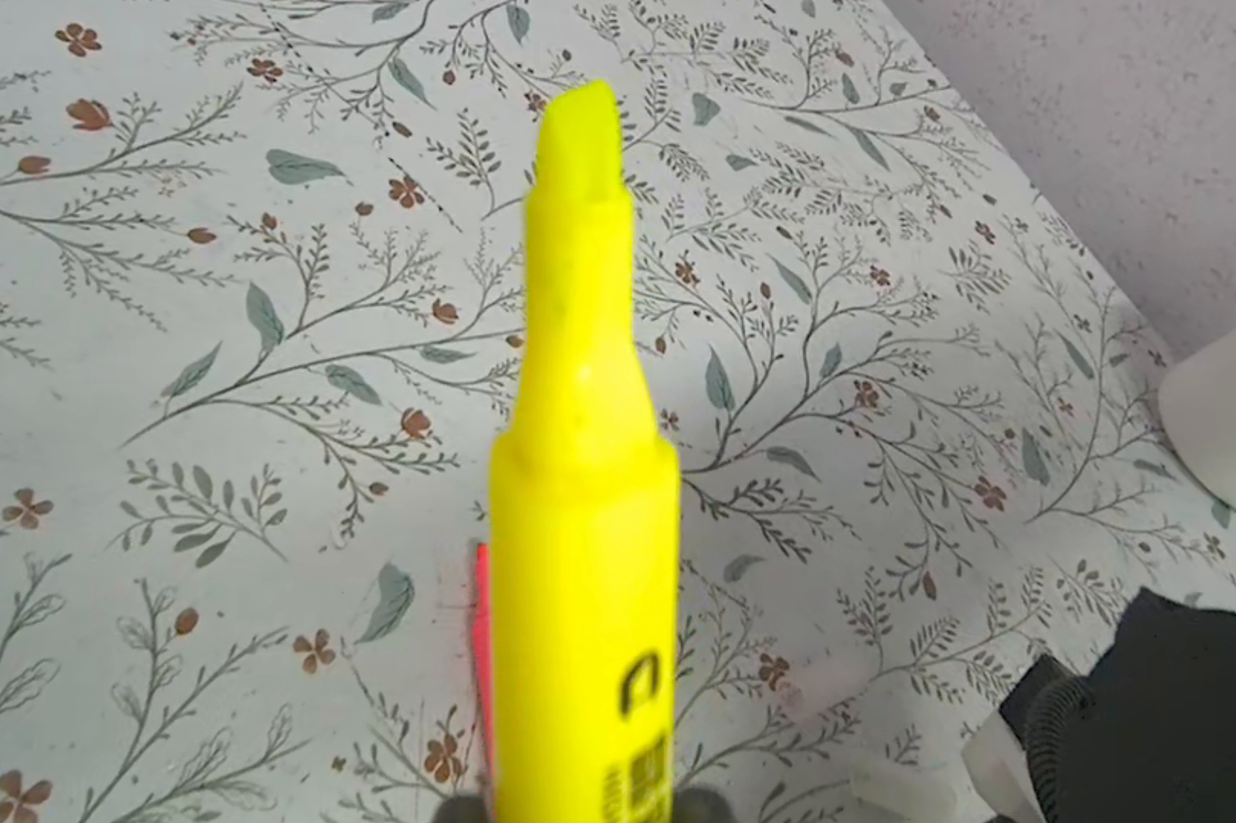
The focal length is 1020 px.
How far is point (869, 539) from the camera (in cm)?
45.1
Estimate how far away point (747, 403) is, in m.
0.469
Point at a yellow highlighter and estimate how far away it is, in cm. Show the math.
Pixel: (580, 455)
Edges: (491, 637), (675, 637)
Apparent span = 675 - 491 = 184 px
Actual span: about 1.4 cm
Distance from the camera = focal length * actual span / apparent span = 1020 * 1.4 / 184 = 7.8 cm
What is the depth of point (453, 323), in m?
0.418
